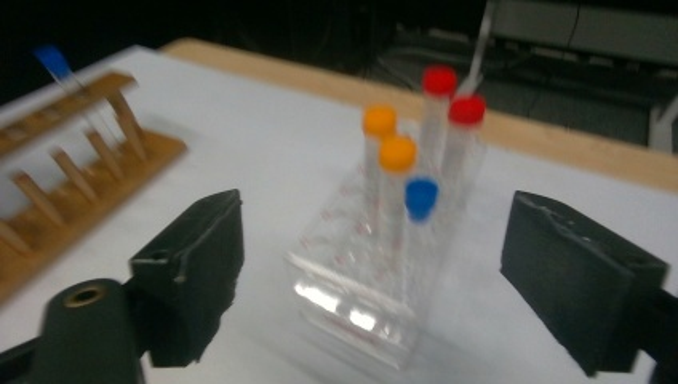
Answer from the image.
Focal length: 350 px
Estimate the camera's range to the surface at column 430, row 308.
25 cm

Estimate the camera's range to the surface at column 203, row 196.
34 cm

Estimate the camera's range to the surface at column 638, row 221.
29 cm

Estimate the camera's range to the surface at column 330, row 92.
50 cm

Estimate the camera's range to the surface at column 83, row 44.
108 cm

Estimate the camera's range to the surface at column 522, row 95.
159 cm

